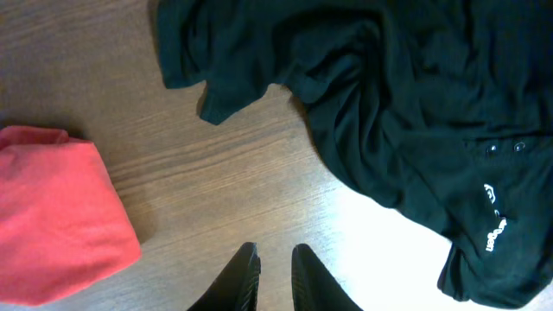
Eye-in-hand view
> Estimate the left/right move needed to align the gripper with the fabric @ x=70, y=244. Report lengths in inches. Format: JSON Count right as positive.
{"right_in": -7.5}
